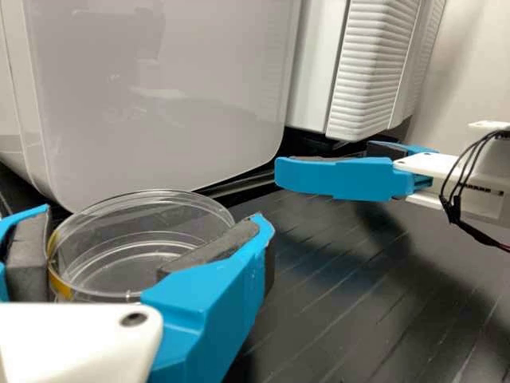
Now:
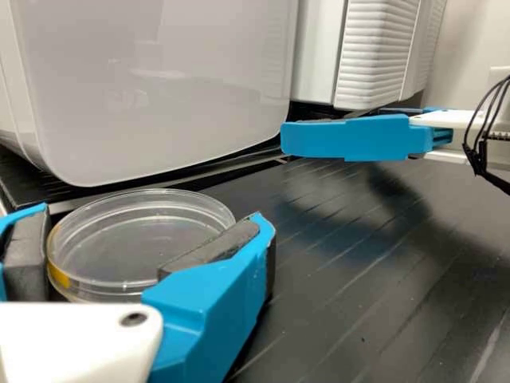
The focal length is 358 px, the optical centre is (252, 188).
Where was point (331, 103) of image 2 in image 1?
[324, 132]
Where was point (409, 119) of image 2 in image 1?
[393, 163]
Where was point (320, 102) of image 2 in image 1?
[313, 130]
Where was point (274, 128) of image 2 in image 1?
[268, 154]
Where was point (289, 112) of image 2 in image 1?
[284, 138]
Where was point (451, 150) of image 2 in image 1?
[431, 194]
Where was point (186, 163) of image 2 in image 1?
[186, 189]
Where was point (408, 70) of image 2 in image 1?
[398, 96]
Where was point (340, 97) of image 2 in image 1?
[332, 127]
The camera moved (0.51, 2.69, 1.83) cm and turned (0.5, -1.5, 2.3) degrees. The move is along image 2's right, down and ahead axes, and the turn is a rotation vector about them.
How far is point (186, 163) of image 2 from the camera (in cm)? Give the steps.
Same point in image 1: (186, 189)
Lens distortion: small
With the camera's turn undone = (186, 189) rotated by (-0.5, 1.5, -2.3) degrees = (196, 195)
Parallax in y = 195 - 163 = 32 px
Pixels from centre = 195 - 188 = 7 px
Depth = (focal length · move down - pixels from centre · move ahead) / parallax = (358 · 2.69 - 7 · 1.83) / 32 = (963.02 - 12.81) / 32 = 950.21 / 32 = 29.7 cm
